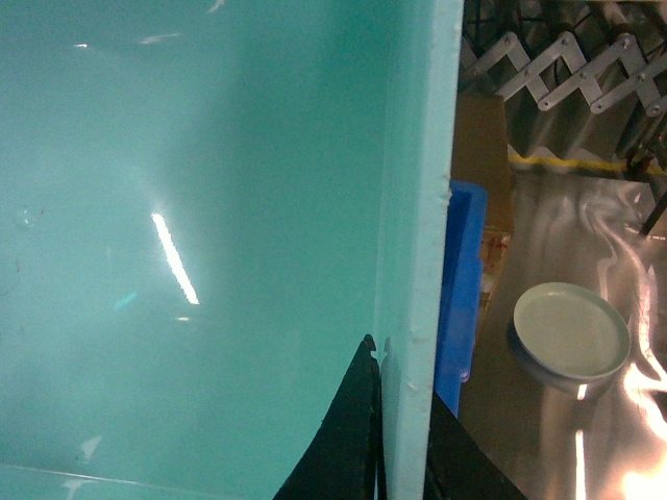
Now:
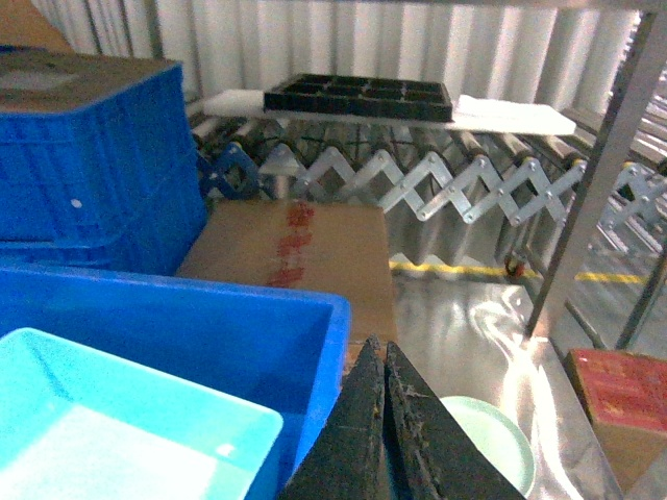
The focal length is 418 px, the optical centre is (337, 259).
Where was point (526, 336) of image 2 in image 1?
[642, 234]
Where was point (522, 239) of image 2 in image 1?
[654, 131]
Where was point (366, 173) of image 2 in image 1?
[489, 58]
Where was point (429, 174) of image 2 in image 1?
[559, 58]
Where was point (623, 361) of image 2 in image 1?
out of view
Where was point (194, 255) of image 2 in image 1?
hidden
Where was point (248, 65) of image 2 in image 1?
out of view
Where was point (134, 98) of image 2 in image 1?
out of view
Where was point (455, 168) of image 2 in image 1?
[591, 50]
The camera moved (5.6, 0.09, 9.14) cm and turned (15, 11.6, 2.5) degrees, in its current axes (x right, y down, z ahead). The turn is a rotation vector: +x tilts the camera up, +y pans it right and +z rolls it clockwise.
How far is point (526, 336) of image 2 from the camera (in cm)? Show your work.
In image 1: (642, 234)
Lens distortion: small
With the camera's turn undone = (642, 234) rotated by (-15, -11.6, -2.5) degrees = (532, 331)
Shift in x = 532 − 526 = 6 px, too small to triangulate
Depth ≈ 87.5 cm
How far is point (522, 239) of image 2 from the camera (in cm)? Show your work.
In image 1: (654, 131)
Lens distortion: small
With the camera's turn undone = (654, 131) rotated by (-15, -11.6, -2.5) degrees = (524, 242)
Shift in y = 242 − 239 = 3 px, too small to triangulate
Depth ≈ 163.9 cm
